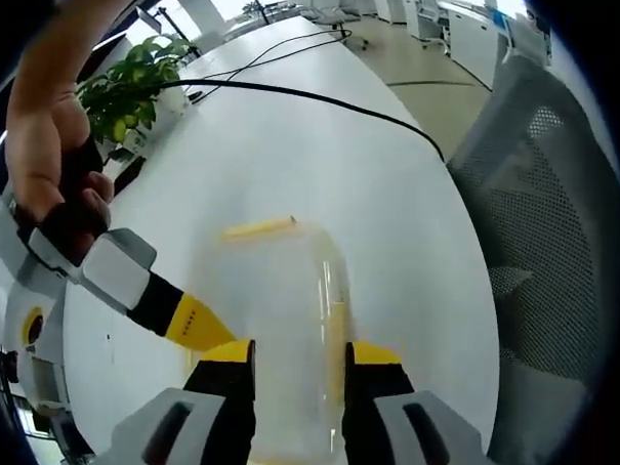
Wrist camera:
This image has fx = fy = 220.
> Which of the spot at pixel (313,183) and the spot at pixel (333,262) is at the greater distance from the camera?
the spot at pixel (313,183)
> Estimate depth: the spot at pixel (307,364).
around 16.5 centimetres
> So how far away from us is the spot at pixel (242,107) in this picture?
around 38.1 centimetres
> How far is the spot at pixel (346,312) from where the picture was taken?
around 17.6 centimetres
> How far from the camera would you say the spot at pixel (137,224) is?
around 32.8 centimetres
